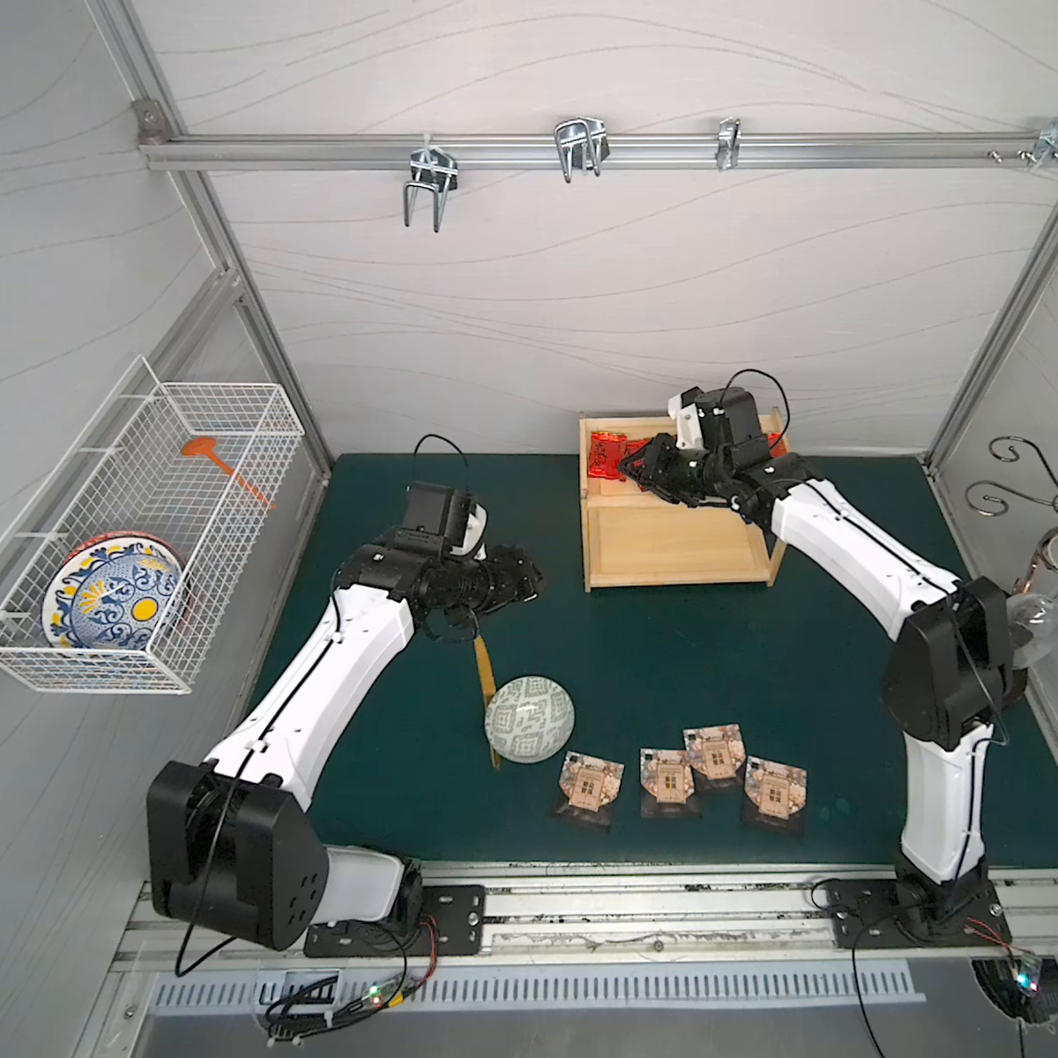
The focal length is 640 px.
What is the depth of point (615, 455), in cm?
91.0
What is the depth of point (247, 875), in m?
0.404
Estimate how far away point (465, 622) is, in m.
0.750
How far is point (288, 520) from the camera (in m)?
1.184
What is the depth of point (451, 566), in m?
0.685
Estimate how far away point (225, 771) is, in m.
0.422
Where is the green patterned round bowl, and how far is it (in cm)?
(530, 718), 90.2 cm
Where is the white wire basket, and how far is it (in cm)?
(138, 554), 62.4 cm
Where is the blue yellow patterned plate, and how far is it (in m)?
(126, 589), 0.636 m
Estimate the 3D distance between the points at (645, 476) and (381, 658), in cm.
38.1
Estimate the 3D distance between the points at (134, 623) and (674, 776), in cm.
64.0
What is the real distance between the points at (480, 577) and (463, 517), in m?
0.080
